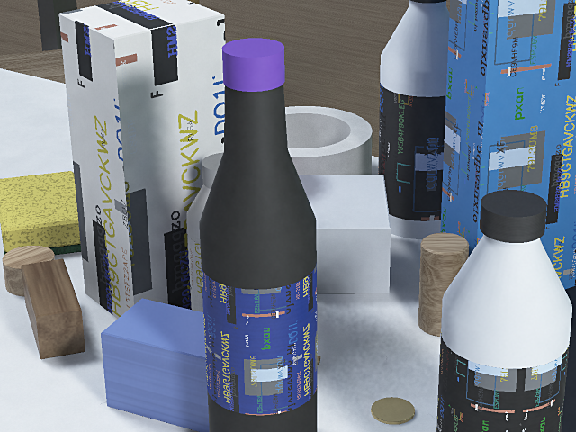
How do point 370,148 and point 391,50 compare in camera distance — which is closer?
point 391,50

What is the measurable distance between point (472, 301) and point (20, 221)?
1.417 ft

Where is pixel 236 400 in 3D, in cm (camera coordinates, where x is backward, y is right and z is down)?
(-66.5, -2.7, 9.6)

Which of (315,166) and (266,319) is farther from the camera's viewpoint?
(315,166)

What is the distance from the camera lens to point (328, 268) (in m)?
0.856

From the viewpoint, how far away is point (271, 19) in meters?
4.069

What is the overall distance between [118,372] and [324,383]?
125 millimetres

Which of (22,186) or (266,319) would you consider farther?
(22,186)

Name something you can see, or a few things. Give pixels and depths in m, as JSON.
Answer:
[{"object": "box", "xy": [350, 232], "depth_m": 0.844}, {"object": "block", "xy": [53, 309], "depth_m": 0.787}]

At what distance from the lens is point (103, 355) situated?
28.70 inches

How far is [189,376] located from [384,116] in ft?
0.960

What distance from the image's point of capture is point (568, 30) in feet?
2.470

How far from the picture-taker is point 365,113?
129.64 inches

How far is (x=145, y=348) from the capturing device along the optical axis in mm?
713

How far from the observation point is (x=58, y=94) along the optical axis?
123.1 cm

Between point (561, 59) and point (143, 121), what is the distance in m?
0.254

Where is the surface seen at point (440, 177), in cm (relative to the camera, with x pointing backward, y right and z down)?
(-91.8, 11.0, -2.8)

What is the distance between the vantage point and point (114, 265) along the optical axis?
81.8 centimetres
